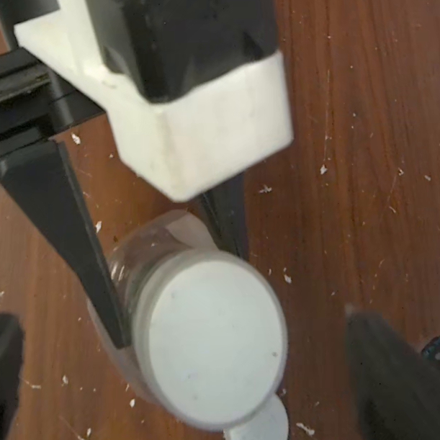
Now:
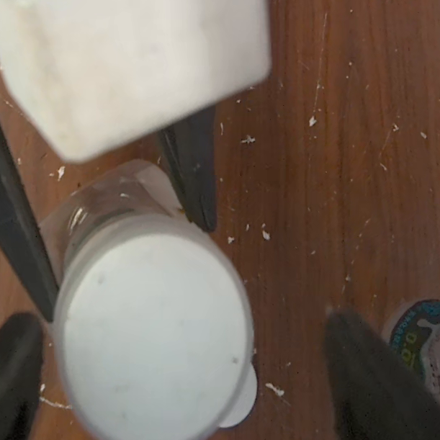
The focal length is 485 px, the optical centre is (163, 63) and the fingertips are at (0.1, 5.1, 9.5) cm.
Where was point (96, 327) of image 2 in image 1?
[172, 330]
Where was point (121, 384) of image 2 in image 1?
[192, 373]
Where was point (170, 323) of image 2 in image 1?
[225, 326]
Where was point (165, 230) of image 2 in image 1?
[217, 258]
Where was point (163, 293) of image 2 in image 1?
[219, 304]
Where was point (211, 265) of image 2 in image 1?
[253, 283]
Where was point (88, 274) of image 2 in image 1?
[162, 293]
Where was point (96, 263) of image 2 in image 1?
[167, 285]
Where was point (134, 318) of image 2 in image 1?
[199, 323]
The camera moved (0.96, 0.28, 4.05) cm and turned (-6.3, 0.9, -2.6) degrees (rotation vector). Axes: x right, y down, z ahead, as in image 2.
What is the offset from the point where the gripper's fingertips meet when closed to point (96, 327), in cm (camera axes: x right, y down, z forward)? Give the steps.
Match in image 1: (172, 330)
Lens distortion: small
Corrected for the turn = (172, 330) rotated by (6.3, -0.9, 2.6) degrees = (154, 264)
Disparity in y = 264 - 327 = -63 px
Pixels from centre = 264 - 63 = 201 px
Depth = (focal length * move down - pixels from centre * move ahead) / disparity = (485 * 0.28 - 201 * 4.05) / (-63) = (135.8 - 814.05) / (-63) = -678.25 / (-63) = 10.8 cm
Right of the camera ≈ -1.5 cm
Down from the camera ≈ 5.5 cm
From the fingertips = (right, down, depth) - fingertips = (-1.5, 5.5, 10.8) - (0.1, 5.1, 9.5) = (-1.6, 0.4, 1.3) cm
Between the fingers? maybe
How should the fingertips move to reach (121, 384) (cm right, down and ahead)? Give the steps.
Match in image 1: (192, 373)
Lens distortion: small
Corrected for the turn = (192, 373) rotated by (6.3, -0.9, 2.6) degrees = (171, 303)
Disparity in y = 303 - 384 = -81 px
Pixels from centre = 303 - 63 = 240 px
Depth = (focal length * move down - pixels from centre * move ahead) / disparity = (485 * 0.28 - 240 * 4.05) / (-81) = (135.8 - 972) / (-81) = -836.2 / (-81) = 10.3 cm
Right of the camera ≈ -0.9 cm
Down from the camera ≈ 6.4 cm
From the fingertips = (right, down, depth) - fingertips = (-0.9, 6.4, 10.3) - (0.1, 5.1, 9.5) = (-1.0, 1.3, 0.8) cm
Between the fingers? maybe
